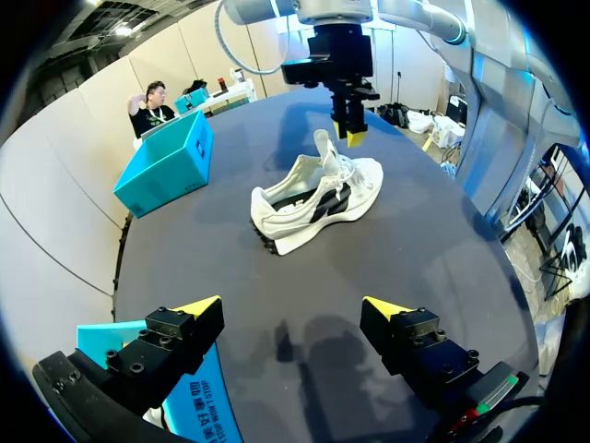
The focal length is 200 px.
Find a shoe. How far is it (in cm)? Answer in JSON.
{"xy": [317, 198], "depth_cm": 30.1}
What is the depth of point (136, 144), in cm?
138.9
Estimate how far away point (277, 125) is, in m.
0.663
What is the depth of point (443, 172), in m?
0.404
